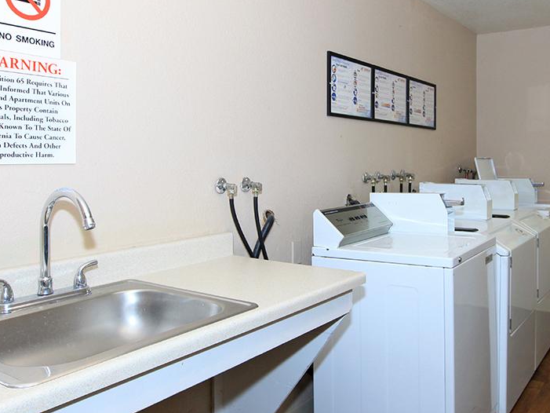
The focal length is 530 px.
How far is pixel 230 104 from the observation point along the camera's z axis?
214 cm

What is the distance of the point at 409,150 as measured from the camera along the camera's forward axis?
3.38m

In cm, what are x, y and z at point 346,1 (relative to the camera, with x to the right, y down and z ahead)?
(38, -109, 274)

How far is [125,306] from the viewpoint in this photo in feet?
5.24

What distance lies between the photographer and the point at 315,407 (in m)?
2.39

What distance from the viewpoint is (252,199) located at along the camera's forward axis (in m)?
2.27

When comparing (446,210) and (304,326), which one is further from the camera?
(446,210)

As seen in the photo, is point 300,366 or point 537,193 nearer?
point 300,366

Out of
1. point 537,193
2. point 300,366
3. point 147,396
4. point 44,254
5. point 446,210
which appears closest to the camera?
point 147,396

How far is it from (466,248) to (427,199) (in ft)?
1.55

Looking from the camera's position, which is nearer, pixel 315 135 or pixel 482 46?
pixel 315 135

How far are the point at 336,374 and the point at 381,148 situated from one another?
1.38 meters

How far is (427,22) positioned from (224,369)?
3040 millimetres

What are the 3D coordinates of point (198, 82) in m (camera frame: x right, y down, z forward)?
(-0.28, -0.47, 2.01)

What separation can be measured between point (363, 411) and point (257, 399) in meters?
0.48

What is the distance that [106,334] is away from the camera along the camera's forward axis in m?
1.55

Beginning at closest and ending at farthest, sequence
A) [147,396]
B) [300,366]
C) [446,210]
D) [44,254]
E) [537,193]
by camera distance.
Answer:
[147,396] < [44,254] < [300,366] < [446,210] < [537,193]

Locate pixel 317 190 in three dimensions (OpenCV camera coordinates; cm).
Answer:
(21, -8, 262)

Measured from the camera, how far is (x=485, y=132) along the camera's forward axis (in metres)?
4.40

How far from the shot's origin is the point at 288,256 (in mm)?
2465

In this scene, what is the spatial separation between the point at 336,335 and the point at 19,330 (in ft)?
4.10

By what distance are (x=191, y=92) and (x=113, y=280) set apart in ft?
2.38

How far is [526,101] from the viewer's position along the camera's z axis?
4.16 metres
